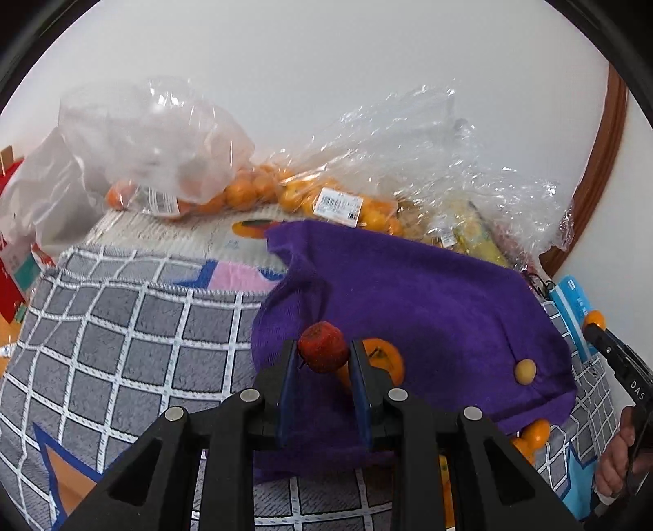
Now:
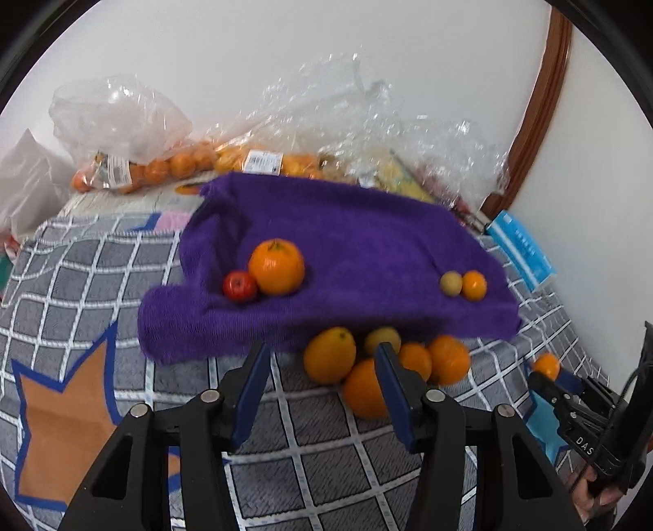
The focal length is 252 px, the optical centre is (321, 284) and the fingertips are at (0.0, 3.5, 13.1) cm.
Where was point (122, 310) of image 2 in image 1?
[173, 400]
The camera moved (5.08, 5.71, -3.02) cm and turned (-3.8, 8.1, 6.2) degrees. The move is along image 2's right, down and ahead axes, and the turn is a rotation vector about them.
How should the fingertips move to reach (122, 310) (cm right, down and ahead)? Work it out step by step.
In image 1: (173, 400)
Lens distortion: too large to triangulate
Depth: about 14.9 cm
Right of the camera: about -15.5 cm
Down from the camera: about 2.0 cm
From the fingertips = (right, down, depth) - fingertips = (-15.5, 2.0, 14.9) - (0.0, 3.5, 13.1) = (-15.5, -1.5, 1.8) cm
Is that point where the fingertips would close? no
